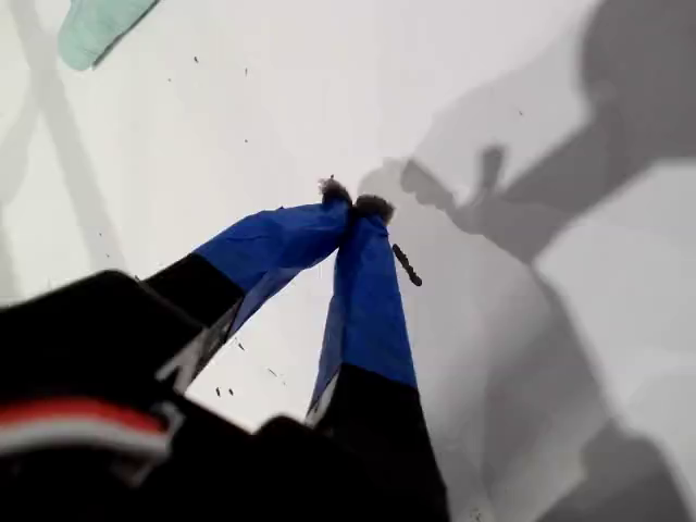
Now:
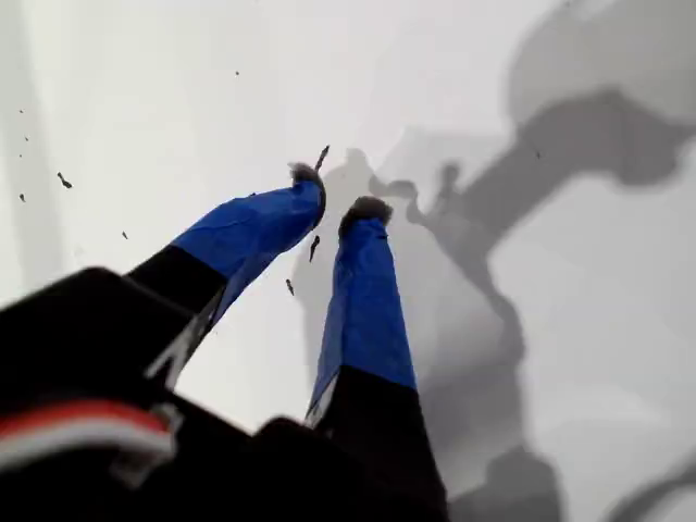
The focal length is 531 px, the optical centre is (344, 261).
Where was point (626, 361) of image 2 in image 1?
[691, 295]
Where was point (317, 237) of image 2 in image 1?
hidden
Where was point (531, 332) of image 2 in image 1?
[579, 292]
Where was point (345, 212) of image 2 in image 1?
hidden
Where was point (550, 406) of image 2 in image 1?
[626, 369]
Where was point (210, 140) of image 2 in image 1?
[252, 202]
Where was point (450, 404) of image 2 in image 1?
[522, 394]
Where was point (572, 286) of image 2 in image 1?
[605, 231]
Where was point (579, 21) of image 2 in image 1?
out of view
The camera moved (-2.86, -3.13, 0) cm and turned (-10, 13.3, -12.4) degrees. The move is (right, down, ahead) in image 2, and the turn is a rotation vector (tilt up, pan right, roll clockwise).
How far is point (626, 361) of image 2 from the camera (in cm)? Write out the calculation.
In image 1: (691, 295)
Lens distortion: small
With the camera's turn undone = (691, 295) rotated by (10, -13.3, 12.4) degrees = (531, 257)
Disparity in y = 257 - 361 = -104 px
Pixels from centre = 257 - 261 = -4 px
Depth = (focal length * move down - pixels from centre * move ahead) / disparity = (531 * (-3.13) - (-4) * 0) / (-104) = (-1662.03 - 0) / (-104) = -1662.03 / (-104) = 16.0 cm
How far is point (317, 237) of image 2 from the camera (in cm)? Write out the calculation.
In image 1: hidden, so can't triangulate
Depth by eye ~ 19.9 cm
